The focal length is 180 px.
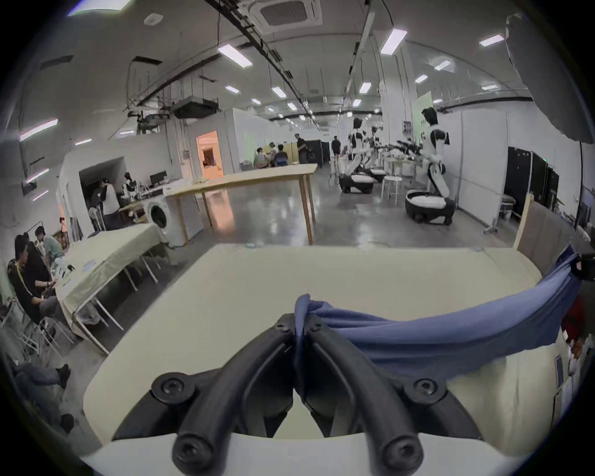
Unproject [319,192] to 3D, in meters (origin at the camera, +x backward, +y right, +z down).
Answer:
(-3.754, 0.469, -0.999)

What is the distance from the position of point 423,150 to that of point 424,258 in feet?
5.255

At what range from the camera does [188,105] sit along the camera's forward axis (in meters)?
3.903

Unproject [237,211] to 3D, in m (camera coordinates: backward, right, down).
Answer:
(-3.260, -1.160, -0.524)

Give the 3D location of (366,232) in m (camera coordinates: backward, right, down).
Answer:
(-1.906, 0.782, -0.065)

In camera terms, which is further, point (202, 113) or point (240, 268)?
point (202, 113)

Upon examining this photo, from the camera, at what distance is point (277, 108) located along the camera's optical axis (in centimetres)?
611.4

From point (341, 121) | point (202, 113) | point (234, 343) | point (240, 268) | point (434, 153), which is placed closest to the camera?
point (234, 343)

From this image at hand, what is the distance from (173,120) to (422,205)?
319.65 inches

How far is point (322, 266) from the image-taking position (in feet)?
2.356

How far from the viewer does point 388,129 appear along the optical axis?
415.1cm

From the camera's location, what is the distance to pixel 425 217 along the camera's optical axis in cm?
187.4

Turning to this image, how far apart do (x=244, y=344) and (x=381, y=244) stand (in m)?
1.587

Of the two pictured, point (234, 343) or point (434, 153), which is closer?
point (234, 343)

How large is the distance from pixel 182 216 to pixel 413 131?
18.055ft

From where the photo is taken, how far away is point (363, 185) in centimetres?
318.4

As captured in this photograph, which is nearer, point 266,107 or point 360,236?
point 360,236

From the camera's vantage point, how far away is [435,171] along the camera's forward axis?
1.684 metres

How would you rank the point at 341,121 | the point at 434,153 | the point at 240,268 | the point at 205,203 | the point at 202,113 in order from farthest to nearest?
the point at 341,121 > the point at 202,113 > the point at 205,203 > the point at 434,153 > the point at 240,268

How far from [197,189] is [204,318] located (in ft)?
4.990

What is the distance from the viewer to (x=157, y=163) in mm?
4894

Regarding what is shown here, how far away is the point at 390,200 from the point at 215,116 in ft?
21.739

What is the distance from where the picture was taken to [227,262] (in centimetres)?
81.8
